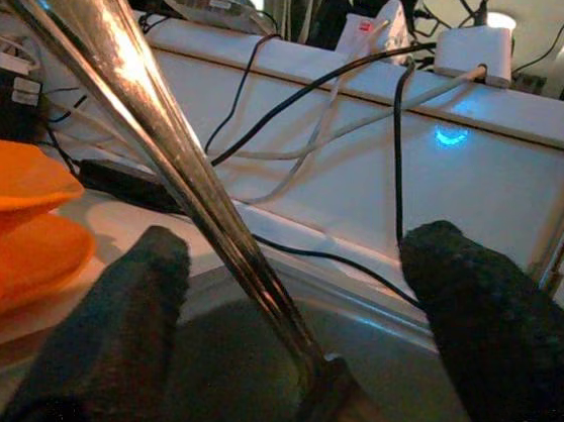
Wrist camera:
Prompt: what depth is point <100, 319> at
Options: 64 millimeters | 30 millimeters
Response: 64 millimeters

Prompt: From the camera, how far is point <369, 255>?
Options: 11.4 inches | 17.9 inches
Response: 17.9 inches

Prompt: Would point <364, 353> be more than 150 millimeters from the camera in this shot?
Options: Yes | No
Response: Yes

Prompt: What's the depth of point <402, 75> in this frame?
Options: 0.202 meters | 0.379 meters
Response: 0.379 meters

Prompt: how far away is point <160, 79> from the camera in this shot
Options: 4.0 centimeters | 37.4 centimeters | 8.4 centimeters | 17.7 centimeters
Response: 8.4 centimeters

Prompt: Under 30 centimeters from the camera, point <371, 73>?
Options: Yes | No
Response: No

